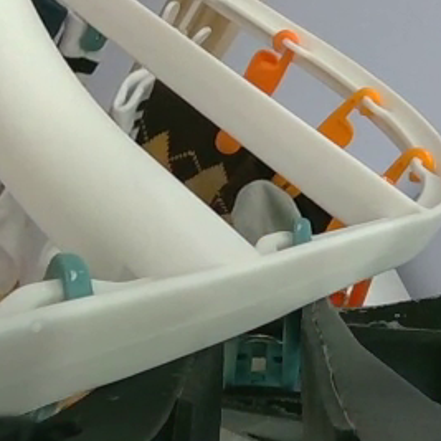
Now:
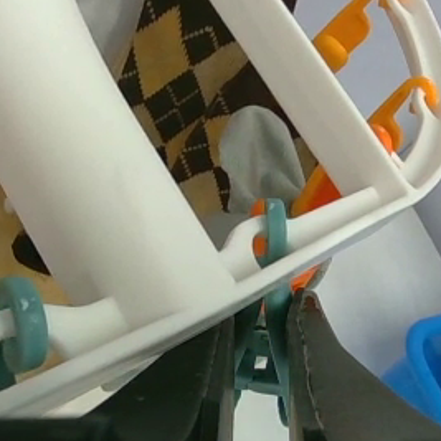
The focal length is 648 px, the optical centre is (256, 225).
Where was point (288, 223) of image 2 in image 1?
moved
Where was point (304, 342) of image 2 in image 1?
on the gripper
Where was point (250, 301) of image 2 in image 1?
moved
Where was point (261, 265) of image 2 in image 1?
moved
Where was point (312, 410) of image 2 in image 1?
on the gripper
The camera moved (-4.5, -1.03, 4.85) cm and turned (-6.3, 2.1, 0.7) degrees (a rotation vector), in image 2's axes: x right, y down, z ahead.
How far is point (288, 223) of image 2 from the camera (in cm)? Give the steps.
Match in image 1: it moved, so can't triangulate
Depth ~ 13.8 cm
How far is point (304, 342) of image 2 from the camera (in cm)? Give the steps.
Match in image 1: it moves with the camera, so can't triangulate
Depth ~ 11.0 cm
